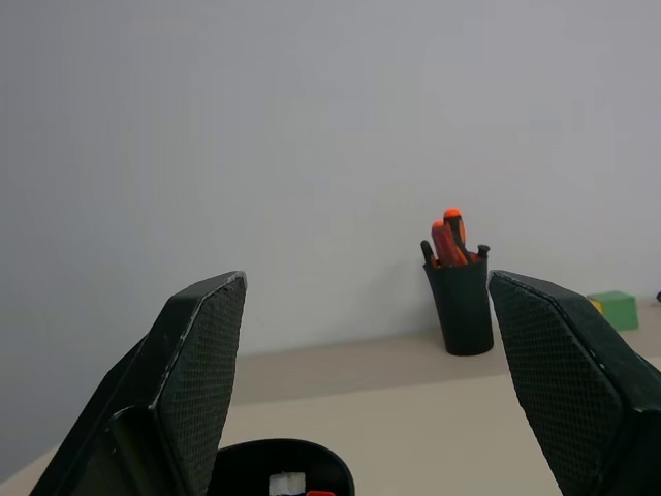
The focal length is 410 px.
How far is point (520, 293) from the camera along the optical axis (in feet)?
0.282

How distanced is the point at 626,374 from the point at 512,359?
3.3cm

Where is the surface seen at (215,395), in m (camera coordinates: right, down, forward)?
(-0.022, 0.028, 0.079)

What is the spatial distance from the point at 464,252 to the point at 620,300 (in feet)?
0.628

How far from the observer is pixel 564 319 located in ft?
0.234

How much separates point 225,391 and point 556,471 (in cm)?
6.6

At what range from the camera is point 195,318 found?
0.232ft

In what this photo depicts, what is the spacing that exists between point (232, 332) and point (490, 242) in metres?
0.562

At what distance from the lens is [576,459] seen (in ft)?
0.224

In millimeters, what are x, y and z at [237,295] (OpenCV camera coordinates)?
(-22, 10, 97)

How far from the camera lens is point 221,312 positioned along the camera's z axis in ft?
0.279

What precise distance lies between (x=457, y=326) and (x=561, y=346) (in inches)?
18.03

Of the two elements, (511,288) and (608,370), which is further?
(511,288)

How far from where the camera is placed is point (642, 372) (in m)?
0.061

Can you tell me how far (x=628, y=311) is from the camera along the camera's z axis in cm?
48.2

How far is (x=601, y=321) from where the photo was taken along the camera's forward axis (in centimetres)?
7.0

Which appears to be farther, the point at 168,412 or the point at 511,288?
the point at 511,288

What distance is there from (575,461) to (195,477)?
0.064 m

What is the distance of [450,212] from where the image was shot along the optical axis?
0.522 m

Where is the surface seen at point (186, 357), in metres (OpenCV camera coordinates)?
(-0.024, 0.017, 0.066)
